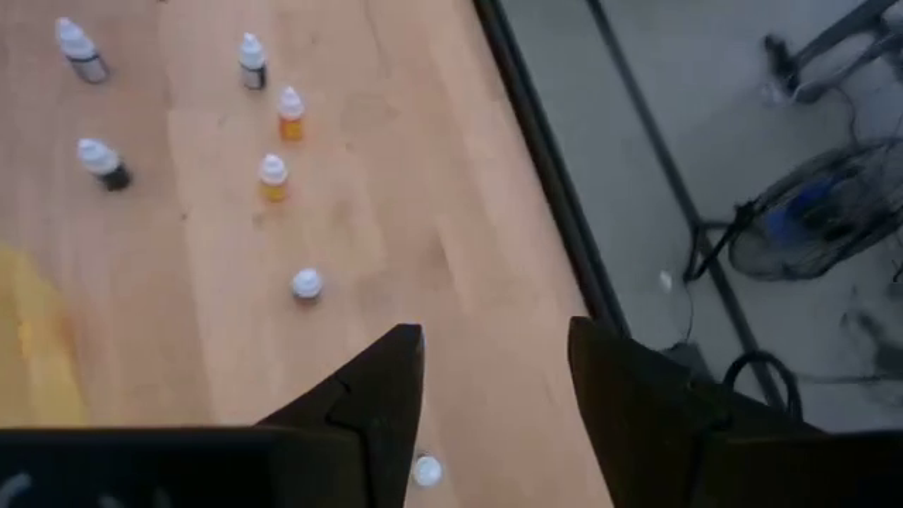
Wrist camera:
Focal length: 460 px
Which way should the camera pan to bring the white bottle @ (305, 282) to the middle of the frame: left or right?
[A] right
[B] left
[B] left
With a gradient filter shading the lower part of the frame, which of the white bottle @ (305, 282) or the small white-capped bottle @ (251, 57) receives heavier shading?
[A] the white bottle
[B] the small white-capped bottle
[A] the white bottle
